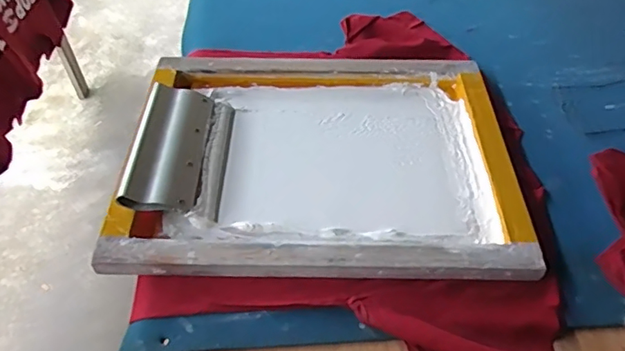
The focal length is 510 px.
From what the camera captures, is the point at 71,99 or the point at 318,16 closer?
the point at 318,16

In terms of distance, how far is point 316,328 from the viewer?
0.66m

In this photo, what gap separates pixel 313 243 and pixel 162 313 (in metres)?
0.22

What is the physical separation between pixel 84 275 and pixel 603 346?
1561mm

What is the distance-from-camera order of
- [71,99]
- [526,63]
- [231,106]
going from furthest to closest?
[71,99], [526,63], [231,106]

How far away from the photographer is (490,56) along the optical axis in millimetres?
1073

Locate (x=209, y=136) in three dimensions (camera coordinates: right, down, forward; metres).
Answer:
(-0.174, -0.066, 0.862)

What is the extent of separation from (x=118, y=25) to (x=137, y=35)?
116mm

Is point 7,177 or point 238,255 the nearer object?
point 238,255

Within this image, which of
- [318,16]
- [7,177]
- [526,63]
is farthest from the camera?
[7,177]

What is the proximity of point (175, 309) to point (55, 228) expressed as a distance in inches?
55.00

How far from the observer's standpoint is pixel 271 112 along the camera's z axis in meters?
0.95

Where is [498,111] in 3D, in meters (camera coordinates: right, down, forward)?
(0.343, -0.118, 0.947)

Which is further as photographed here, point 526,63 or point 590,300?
point 526,63

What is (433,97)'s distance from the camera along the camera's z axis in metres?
0.97

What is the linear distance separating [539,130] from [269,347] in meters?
0.61

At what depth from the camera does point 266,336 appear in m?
0.66

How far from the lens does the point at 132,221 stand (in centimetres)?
72.8

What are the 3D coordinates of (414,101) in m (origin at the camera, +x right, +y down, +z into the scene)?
(0.192, -0.140, 0.968)

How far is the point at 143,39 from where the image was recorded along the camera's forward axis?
2.69 meters

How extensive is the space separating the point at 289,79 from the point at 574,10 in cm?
69.8

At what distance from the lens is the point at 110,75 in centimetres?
245.1

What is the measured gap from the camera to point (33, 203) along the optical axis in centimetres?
189.9
